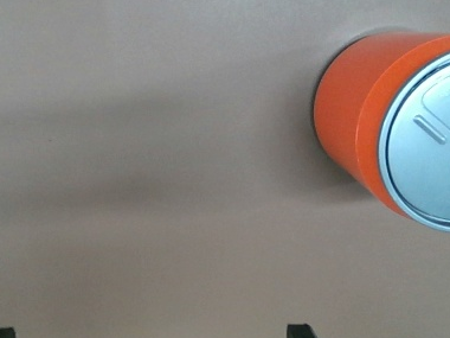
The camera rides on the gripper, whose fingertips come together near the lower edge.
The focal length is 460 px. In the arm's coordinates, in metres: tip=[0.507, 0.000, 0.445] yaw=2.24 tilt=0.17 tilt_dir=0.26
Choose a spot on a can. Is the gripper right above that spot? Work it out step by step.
Can: at (442, 121)
Going straight down, the gripper lands at: (194, 117)
Gap right in the picture ≈ 0.216 m
Gap up in the picture ≈ 0.031 m
Picture right, in the arm's axes = (cos(yaw), sin(yaw)) = (cos(2.24), sin(2.24)) = (-0.620, 0.784)
Picture up, in the arm's axes = (-sin(yaw), cos(yaw)) = (-0.784, -0.620)
Move = gap right × picture right + gap up × picture up = 0.216 × (-0.620, 0.784) + 0.031 × (-0.784, -0.620) = (-0.158, 0.150) m
Goal = tip + move = (0.507, 0.000) + (-0.158, 0.150) = (0.349, 0.150) m
Length of the move = √((-0.158)² + 0.150²) = 0.218 m
Lined up (within 0.02 m)? 0.218 ≥ 0.02, so no
